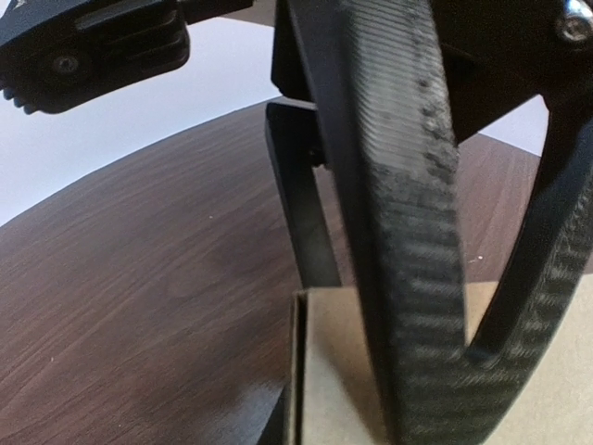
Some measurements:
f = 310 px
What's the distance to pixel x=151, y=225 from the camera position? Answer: Roughly 231mm.
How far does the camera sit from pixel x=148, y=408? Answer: Roughly 121mm.
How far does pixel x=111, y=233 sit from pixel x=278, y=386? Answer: Roughly 183mm.
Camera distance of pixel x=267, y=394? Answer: Roughly 133mm.
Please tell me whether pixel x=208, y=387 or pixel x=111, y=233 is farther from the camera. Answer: Pixel x=111, y=233.
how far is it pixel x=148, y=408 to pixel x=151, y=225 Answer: Roughly 150mm.
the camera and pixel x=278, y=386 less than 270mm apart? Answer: Yes.
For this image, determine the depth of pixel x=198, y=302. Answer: Roughly 174mm.
